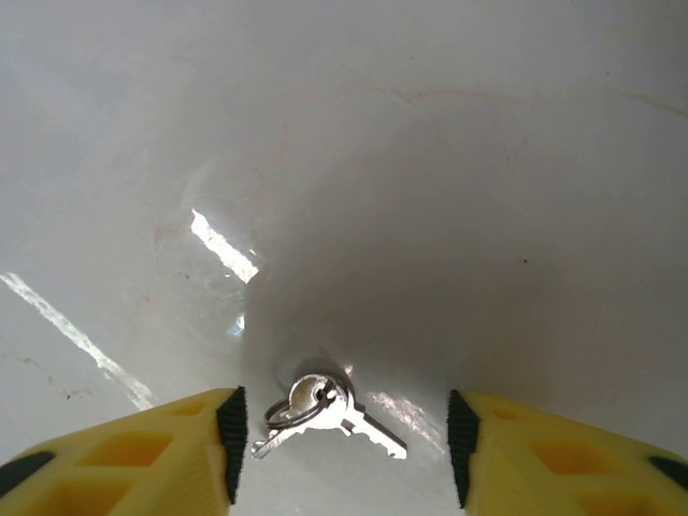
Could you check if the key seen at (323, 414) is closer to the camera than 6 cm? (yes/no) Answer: No
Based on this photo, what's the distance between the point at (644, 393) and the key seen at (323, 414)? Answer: The distance is about 7.1 cm.
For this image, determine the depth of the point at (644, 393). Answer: Approximately 8.8 cm.
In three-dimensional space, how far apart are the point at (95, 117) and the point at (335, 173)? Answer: About 5.7 cm apart.
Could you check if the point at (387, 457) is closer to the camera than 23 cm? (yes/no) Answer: Yes
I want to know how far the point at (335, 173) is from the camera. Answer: Roughly 8.9 cm.
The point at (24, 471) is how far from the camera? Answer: Depth: 5.9 cm.
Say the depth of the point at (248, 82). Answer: About 8.7 cm from the camera.
